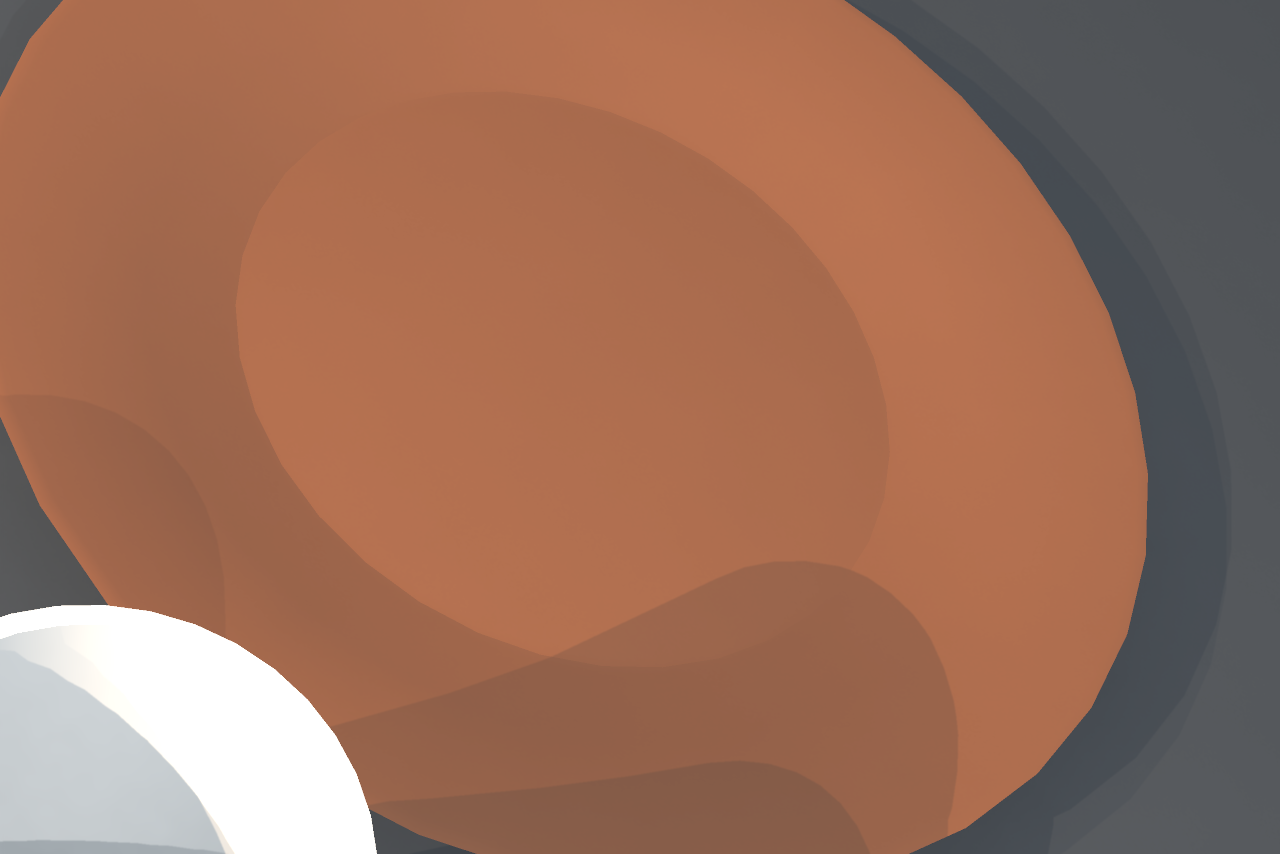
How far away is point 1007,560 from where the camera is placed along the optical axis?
48.1cm

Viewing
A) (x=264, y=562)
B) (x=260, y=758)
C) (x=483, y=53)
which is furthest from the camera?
(x=483, y=53)

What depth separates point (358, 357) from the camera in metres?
0.459

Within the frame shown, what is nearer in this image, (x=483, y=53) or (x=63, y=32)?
(x=63, y=32)

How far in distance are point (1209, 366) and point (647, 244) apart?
0.515 ft

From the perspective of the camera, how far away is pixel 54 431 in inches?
15.88

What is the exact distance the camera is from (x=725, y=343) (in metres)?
0.499

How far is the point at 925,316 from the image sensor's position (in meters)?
0.520

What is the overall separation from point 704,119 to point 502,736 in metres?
0.185

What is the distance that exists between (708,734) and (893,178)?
6.58 inches

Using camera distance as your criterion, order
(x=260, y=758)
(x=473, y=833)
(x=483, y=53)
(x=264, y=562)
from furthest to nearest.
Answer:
1. (x=483, y=53)
2. (x=264, y=562)
3. (x=473, y=833)
4. (x=260, y=758)

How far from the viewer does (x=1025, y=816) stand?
1.516 feet

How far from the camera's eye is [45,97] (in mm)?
444

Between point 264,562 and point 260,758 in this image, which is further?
point 264,562

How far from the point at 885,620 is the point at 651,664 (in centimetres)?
5.6

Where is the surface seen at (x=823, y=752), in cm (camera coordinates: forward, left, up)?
(43.5, -3.7, -6.5)

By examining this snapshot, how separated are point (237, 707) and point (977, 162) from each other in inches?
11.49

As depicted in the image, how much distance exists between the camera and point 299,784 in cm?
30.4

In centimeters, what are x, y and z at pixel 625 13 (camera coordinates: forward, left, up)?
(53.5, 0.4, 10.2)

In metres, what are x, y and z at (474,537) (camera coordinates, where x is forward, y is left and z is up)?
(0.445, 0.034, -0.023)

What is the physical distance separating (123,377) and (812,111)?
19.6cm

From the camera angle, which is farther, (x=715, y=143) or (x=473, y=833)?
(x=715, y=143)

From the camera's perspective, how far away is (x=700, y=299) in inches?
19.82
